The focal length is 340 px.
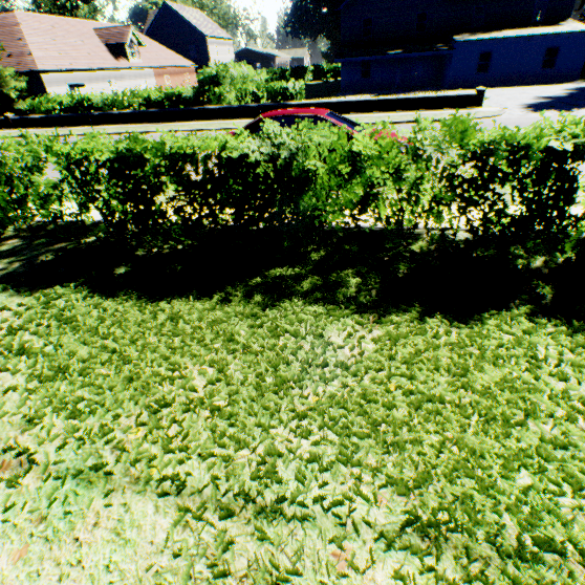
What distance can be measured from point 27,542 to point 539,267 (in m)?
6.01

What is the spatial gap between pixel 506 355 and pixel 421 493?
1.71m

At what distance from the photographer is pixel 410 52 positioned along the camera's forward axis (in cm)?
2776

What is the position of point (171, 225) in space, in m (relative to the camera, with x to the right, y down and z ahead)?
(-1.96, -1.09, 5.47)

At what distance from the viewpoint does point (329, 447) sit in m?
2.74

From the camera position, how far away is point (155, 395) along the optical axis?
3.32m

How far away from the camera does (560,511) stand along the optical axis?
2230 millimetres

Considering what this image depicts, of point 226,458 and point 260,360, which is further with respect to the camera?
point 260,360

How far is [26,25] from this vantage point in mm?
27248

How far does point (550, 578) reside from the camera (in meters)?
1.94

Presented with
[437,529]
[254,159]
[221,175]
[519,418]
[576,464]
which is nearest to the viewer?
[437,529]

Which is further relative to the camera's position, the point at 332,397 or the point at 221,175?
the point at 221,175

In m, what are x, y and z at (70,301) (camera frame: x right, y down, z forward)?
(-3.09, 0.11, 4.80)

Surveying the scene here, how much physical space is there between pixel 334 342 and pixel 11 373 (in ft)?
11.3

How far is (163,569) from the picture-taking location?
7.21 ft

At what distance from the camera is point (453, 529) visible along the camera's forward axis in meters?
2.19

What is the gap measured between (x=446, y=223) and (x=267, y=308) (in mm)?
3665

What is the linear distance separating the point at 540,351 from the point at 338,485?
2418mm

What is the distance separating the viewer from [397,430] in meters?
2.73

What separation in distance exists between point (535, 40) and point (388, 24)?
42.0ft

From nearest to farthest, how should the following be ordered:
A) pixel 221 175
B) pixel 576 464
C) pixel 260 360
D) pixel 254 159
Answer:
pixel 576 464
pixel 260 360
pixel 254 159
pixel 221 175

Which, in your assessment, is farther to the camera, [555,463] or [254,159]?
[254,159]

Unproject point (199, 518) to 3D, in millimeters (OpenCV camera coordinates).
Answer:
(-628, 1533, 2382)
